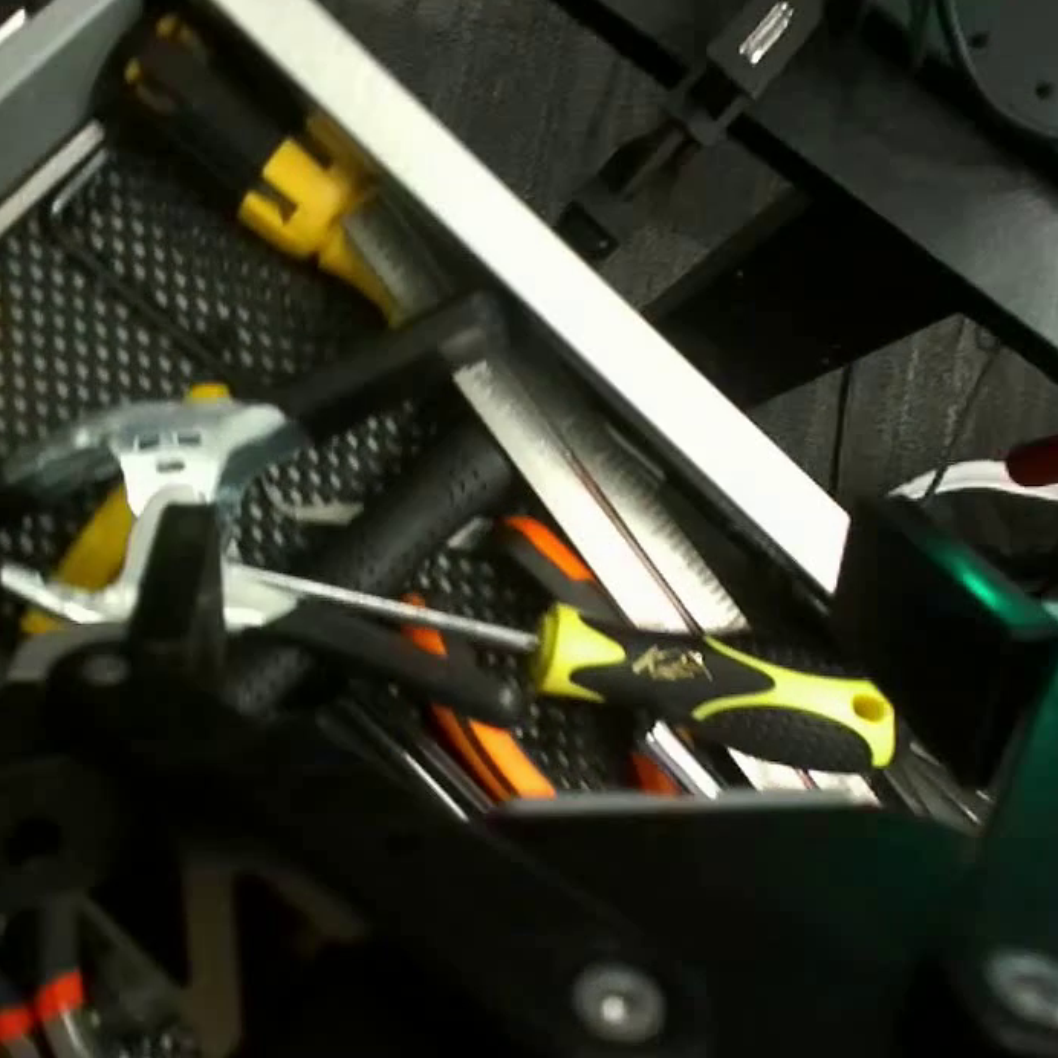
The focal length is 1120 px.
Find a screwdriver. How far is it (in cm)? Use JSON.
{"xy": [801, 719], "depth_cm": 34.2}
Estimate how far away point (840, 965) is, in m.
0.08
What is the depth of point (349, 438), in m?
0.36
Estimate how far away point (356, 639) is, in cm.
34.3
